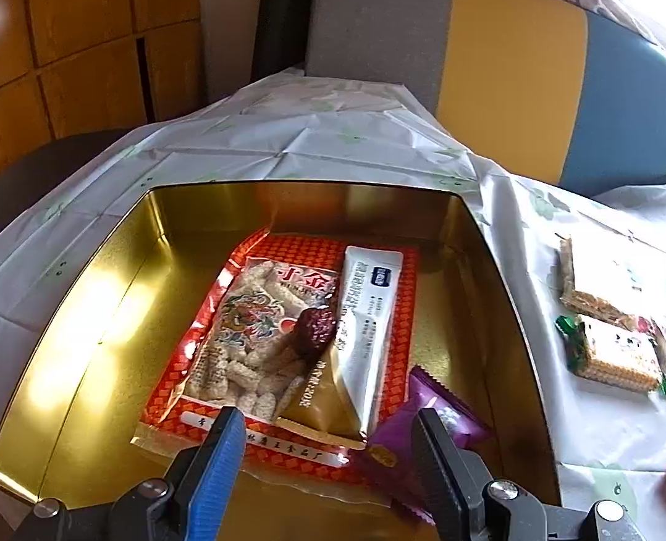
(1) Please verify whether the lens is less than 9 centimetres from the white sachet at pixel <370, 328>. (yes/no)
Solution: no
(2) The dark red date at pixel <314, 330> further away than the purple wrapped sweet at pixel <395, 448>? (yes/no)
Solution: yes
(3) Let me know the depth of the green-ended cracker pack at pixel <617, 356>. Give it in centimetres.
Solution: 22.0 centimetres
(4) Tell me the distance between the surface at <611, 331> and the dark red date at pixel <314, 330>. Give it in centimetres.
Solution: 23.4 centimetres
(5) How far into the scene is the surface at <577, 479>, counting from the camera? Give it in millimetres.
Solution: 166 millimetres
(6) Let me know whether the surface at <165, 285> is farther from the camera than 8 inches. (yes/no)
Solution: yes
